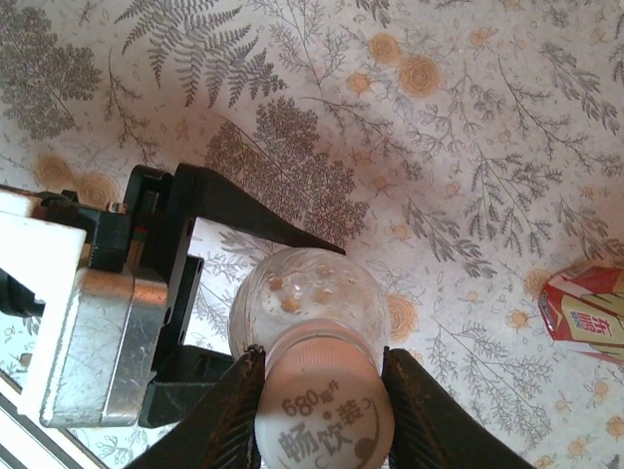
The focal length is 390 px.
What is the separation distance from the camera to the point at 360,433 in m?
0.079

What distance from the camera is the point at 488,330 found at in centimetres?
34.9

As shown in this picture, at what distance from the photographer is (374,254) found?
1.133 ft

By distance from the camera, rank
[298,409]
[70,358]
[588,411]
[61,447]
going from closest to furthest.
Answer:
[298,409] → [70,358] → [61,447] → [588,411]

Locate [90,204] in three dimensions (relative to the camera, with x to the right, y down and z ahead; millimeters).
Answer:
(-191, -26, 333)

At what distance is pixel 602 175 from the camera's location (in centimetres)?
35.9

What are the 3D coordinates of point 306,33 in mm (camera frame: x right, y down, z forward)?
(-5, -179, 348)

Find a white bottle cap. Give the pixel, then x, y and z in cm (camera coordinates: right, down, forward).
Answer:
[324, 421], at (0.3, 3.9, 8.0)

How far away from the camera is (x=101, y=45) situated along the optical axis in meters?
0.338

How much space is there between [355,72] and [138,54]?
0.191 meters

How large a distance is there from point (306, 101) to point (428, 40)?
0.126m

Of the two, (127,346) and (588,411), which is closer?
(127,346)

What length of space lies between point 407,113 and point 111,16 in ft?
0.897

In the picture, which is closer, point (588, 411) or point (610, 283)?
point (610, 283)

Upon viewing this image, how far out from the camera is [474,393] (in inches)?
13.63

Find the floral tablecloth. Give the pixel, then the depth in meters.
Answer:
(444, 147), 0.352 meters

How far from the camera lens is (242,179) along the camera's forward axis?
0.341 meters

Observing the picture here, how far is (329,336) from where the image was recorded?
0.311ft

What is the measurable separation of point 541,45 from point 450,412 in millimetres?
410
